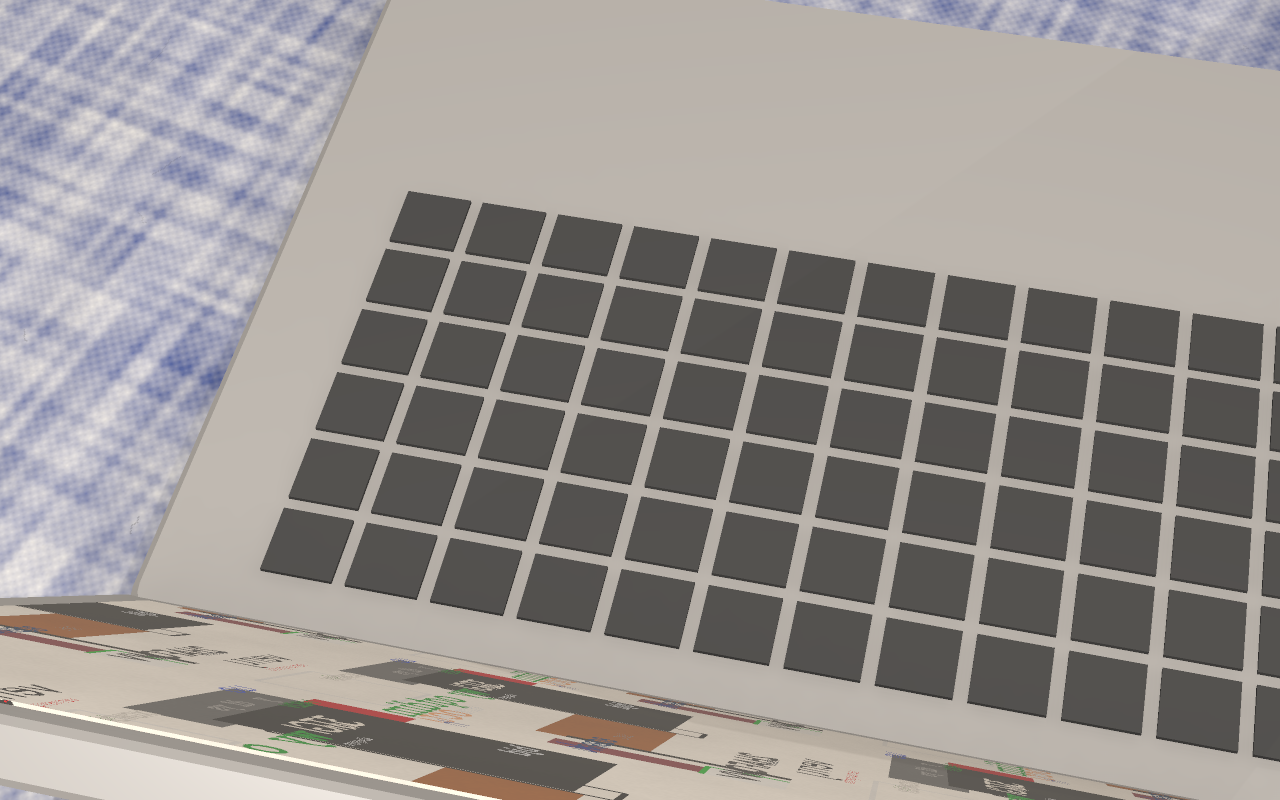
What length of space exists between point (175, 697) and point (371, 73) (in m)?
0.28

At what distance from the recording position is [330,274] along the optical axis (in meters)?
0.49

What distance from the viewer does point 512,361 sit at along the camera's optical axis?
1.536 feet

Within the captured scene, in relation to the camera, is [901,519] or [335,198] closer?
[901,519]

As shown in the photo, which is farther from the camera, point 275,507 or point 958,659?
point 275,507

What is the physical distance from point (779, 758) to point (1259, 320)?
0.20 metres

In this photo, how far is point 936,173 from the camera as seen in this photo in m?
0.50

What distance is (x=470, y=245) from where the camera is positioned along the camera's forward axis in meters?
0.49

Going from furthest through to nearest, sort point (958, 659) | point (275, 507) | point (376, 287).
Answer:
point (376, 287)
point (275, 507)
point (958, 659)

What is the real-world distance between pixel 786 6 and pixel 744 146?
0.05 meters

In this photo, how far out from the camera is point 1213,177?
49.8 cm

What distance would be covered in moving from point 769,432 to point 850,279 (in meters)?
0.05

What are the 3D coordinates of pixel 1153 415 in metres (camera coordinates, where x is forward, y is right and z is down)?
(0.455, 0.115, 0.003)

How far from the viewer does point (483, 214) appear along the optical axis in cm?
49.5

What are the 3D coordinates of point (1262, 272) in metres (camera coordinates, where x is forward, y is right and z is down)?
(0.480, 0.147, -0.030)

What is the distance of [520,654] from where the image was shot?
42.4 cm

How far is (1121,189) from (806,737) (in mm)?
185

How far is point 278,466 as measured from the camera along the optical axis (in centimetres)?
45.3

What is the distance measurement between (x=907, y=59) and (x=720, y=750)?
24.9cm

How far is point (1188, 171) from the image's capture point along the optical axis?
1.637 feet

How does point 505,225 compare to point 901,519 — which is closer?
point 901,519

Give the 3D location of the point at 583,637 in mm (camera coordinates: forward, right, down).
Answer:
(426, -12, 50)

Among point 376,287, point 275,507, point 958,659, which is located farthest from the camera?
point 376,287
